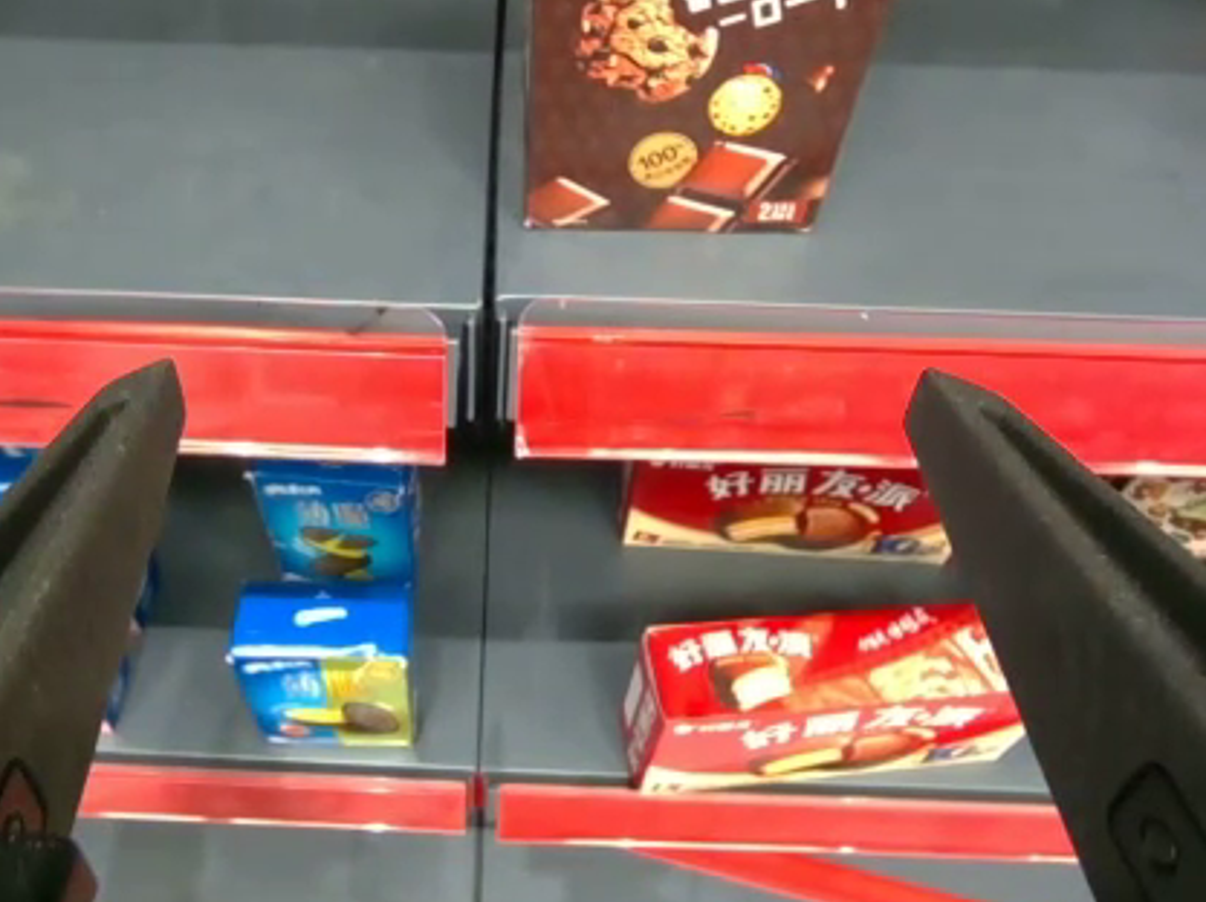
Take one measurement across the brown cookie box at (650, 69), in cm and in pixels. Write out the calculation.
Physical size ≈ 9.8 cm
Edge pixels: (527, 69), (869, 69)
Size in pixels = 869 − 527 = 342 px
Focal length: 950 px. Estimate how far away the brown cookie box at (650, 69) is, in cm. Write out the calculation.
Depth = focal length × physical size ÷ size in pixels = 950 × 9.8 ÷ 342 = 27.2 cm
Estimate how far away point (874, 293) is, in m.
0.29
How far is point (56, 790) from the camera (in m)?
0.09
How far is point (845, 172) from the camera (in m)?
0.33
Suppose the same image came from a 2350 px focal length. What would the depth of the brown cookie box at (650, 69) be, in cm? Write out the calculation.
Depth = focal length × physical size ÷ size in pixels = 2350 × 9.8 ÷ 342 = 67.3 cm
